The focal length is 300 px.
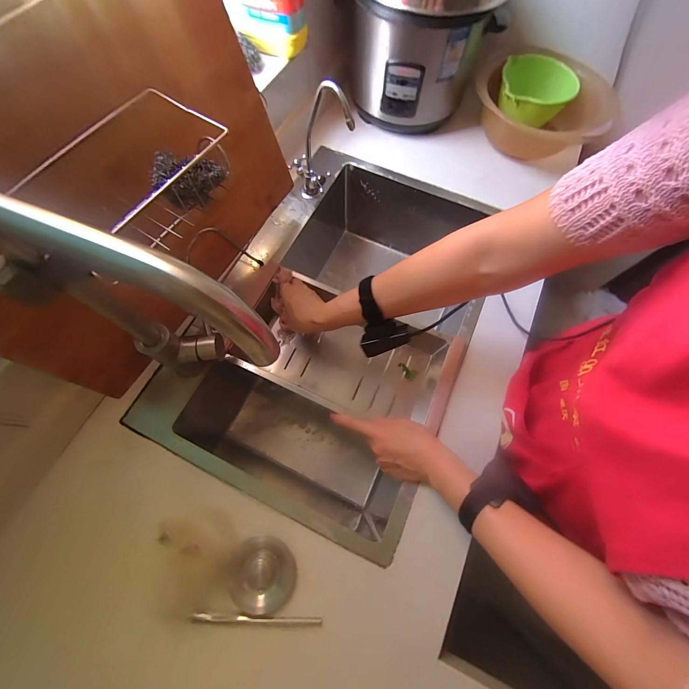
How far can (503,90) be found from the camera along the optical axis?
0.616 m

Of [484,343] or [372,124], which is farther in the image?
[372,124]

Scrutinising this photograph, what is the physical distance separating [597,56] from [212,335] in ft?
3.906

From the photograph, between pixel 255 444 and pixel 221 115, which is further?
pixel 255 444

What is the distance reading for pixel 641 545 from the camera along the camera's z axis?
0.209 m

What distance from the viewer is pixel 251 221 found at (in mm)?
510

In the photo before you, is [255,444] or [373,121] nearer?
[255,444]

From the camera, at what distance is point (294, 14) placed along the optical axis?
0.517 m

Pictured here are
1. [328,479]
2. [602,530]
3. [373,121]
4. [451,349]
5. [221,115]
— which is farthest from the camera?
[373,121]

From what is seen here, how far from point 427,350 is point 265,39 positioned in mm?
645

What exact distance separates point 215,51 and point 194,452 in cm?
53.3

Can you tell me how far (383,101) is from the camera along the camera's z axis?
63.9cm

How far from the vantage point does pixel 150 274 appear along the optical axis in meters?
0.155

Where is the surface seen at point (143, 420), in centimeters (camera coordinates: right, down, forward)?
(-31.1, 11.8, 47.0)

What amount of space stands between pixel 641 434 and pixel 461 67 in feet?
2.353

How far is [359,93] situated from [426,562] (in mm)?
900

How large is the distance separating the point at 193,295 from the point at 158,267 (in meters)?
0.022

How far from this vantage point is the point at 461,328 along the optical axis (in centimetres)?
53.4

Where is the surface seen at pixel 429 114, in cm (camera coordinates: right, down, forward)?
(18.2, -49.2, 65.2)

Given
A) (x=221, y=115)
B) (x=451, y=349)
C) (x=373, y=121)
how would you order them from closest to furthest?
1. (x=221, y=115)
2. (x=451, y=349)
3. (x=373, y=121)

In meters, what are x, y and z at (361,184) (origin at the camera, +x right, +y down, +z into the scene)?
(0.038, -0.372, 0.707)

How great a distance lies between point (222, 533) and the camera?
0.399m

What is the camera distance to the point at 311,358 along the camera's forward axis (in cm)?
57.9
